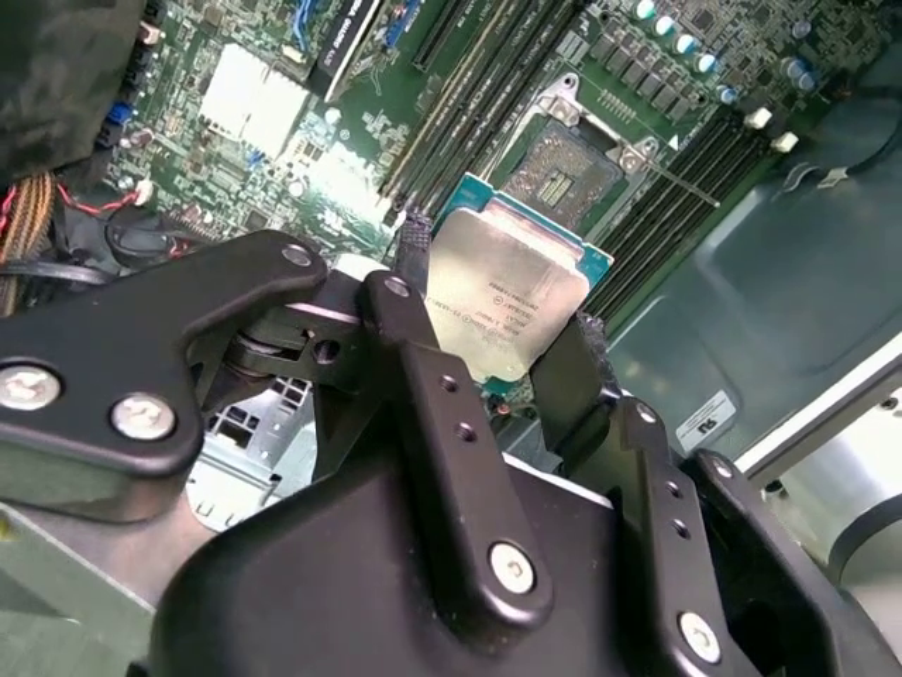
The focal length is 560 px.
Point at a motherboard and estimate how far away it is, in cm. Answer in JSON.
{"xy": [324, 120], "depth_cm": 29.8}
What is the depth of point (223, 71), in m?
0.278
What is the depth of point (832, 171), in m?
0.264
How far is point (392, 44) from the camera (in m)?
0.276
